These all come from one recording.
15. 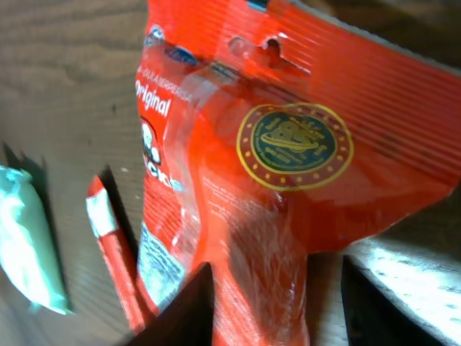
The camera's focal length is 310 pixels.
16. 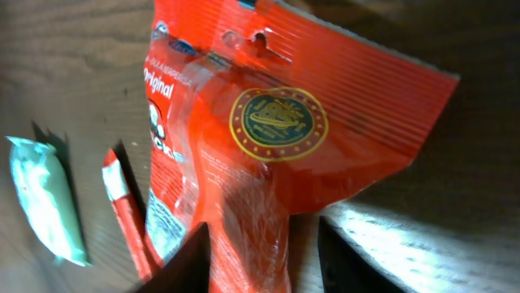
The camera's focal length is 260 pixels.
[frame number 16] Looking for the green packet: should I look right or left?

left

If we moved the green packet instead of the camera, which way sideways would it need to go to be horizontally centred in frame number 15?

right

